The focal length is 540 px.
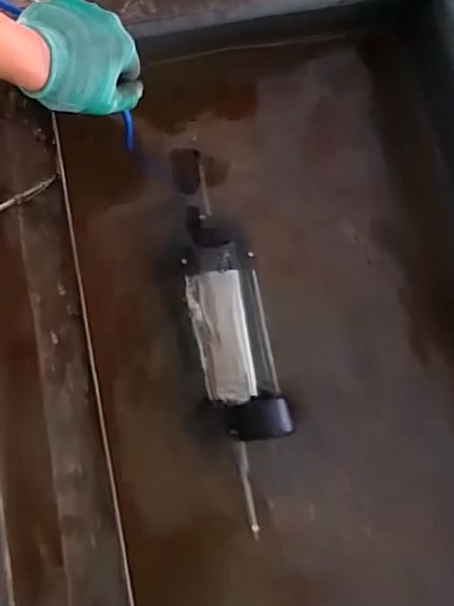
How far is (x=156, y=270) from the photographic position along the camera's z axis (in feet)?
1.989

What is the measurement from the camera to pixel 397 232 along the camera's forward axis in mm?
640

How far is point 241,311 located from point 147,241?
0.128 meters

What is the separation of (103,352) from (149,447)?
0.105 m

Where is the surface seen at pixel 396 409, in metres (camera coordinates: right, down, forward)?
(0.161, 0.095, 0.631)

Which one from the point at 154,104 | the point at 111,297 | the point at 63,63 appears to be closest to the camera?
the point at 63,63

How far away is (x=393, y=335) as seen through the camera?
63.4cm

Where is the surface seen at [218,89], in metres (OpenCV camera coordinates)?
(-0.011, -0.280, 0.674)

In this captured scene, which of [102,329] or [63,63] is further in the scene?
[102,329]

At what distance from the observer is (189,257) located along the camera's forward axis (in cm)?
61.6

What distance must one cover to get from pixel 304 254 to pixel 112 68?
1.021 feet

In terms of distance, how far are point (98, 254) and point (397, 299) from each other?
32.7 cm

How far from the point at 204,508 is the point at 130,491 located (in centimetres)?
7.7

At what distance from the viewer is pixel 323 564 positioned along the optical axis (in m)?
0.777

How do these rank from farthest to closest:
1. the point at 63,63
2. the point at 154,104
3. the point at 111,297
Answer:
1. the point at 154,104
2. the point at 111,297
3. the point at 63,63

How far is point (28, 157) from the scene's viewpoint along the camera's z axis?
46.1cm

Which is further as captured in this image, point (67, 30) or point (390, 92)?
point (390, 92)

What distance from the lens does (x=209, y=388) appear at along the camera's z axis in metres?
0.596

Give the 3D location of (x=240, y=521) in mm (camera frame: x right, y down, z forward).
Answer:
(2, 202, 604)

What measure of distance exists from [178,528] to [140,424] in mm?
103

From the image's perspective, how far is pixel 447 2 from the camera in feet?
1.843

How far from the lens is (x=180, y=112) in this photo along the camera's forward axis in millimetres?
703

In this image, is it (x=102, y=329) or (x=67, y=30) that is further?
(x=102, y=329)
